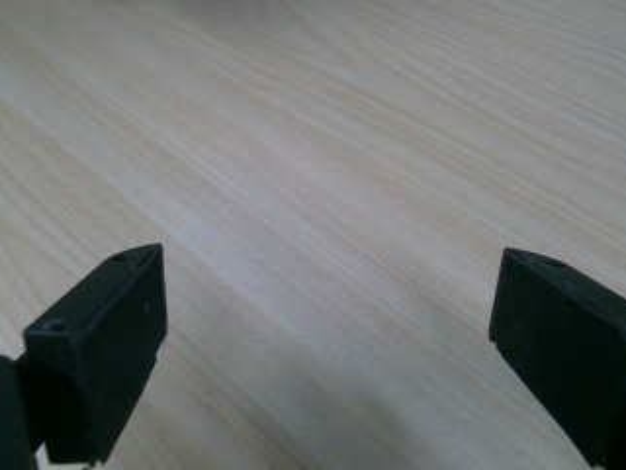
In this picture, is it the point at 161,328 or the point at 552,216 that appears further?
the point at 552,216

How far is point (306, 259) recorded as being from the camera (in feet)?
0.513

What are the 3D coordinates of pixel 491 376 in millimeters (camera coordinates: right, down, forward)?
(58, 46, 141)

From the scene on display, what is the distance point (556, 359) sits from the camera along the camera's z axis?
7.9 cm

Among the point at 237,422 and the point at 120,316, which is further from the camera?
the point at 237,422

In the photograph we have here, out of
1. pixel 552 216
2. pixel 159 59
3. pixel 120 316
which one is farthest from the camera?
pixel 159 59

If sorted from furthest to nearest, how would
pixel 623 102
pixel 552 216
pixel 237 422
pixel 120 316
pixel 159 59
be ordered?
1. pixel 623 102
2. pixel 159 59
3. pixel 552 216
4. pixel 237 422
5. pixel 120 316

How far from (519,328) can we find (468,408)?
0.058 metres

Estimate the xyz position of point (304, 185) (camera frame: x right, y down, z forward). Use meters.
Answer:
(-0.004, -0.020, 0.174)

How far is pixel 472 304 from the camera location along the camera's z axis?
0.154 metres

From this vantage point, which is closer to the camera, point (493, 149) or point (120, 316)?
point (120, 316)

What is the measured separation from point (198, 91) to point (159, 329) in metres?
0.138

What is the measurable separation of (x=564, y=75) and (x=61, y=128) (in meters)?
0.254

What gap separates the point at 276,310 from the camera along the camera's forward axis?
0.145 metres

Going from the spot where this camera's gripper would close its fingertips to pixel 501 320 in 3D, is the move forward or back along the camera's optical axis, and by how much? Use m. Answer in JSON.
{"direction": "back", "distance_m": 0.018}

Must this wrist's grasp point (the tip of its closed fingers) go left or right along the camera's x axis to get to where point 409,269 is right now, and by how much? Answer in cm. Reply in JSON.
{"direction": "right", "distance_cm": 3.4}

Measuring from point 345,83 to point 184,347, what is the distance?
0.146 meters

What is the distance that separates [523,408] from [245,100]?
16.3cm

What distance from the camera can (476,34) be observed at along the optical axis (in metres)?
0.247

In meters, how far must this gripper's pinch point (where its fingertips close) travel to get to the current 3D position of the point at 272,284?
0.041

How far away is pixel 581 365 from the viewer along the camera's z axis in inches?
2.91

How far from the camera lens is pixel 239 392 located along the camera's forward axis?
12.9cm

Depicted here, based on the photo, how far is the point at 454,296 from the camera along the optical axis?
156mm

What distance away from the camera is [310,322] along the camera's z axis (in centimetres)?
14.4

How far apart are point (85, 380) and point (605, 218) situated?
0.200 metres

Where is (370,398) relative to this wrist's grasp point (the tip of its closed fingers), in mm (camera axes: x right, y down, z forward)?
(16, 44, 20)

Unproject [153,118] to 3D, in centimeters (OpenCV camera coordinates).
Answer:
(-7.1, -5.2, 18.4)
